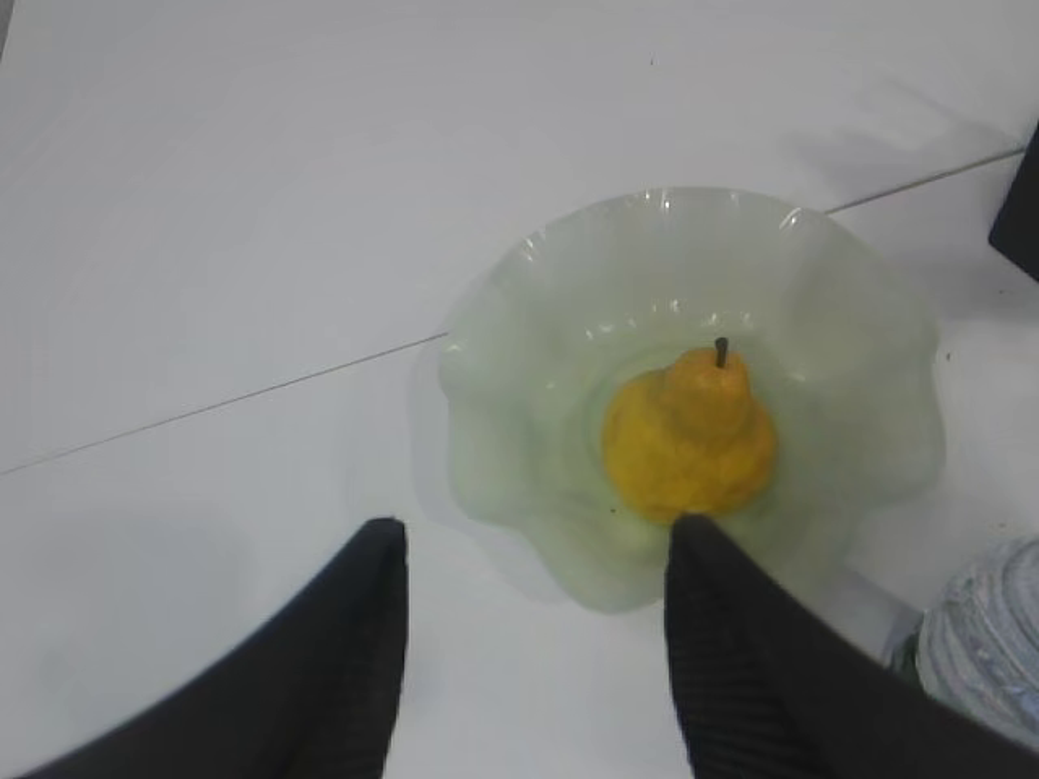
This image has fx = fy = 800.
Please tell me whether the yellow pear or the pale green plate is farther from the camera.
The pale green plate.

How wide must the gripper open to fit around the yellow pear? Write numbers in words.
Three inches.

